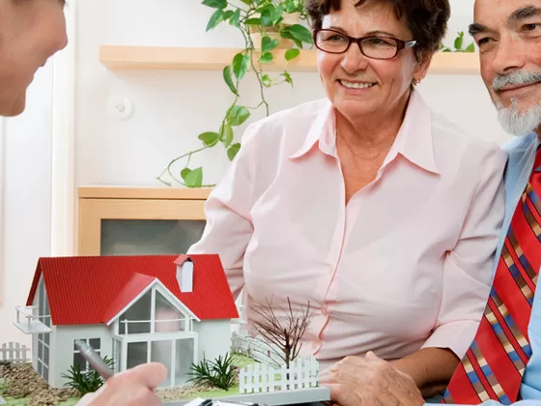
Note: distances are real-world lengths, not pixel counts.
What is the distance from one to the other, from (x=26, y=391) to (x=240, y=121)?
6.75 feet

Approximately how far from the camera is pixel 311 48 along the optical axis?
3207mm

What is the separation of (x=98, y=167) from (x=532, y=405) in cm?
233

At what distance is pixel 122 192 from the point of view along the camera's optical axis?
120 inches

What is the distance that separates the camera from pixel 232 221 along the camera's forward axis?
1.85 m

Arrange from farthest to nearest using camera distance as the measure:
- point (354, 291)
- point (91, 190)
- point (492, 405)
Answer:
point (91, 190), point (354, 291), point (492, 405)

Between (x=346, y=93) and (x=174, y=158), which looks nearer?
(x=346, y=93)

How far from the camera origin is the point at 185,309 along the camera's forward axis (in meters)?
1.35

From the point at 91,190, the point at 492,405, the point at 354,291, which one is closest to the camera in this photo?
the point at 492,405

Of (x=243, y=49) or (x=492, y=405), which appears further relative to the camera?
(x=243, y=49)

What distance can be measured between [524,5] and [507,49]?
0.08 meters

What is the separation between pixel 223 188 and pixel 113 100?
159 centimetres

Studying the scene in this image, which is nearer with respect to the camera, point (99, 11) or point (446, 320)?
point (446, 320)

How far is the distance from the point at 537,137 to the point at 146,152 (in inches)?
76.5

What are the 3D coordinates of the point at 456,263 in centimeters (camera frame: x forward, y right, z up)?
(171, 36, -12)

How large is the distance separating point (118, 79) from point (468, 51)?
1.32 m

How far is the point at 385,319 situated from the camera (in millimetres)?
1682

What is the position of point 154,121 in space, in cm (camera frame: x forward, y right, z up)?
(336, -44, 31)

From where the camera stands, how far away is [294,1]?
3106 millimetres

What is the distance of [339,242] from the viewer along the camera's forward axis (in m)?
1.74

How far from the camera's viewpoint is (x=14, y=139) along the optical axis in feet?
11.1

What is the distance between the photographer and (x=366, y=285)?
5.54 feet

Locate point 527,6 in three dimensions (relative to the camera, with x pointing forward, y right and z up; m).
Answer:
(1.57, 0.47, 0.36)
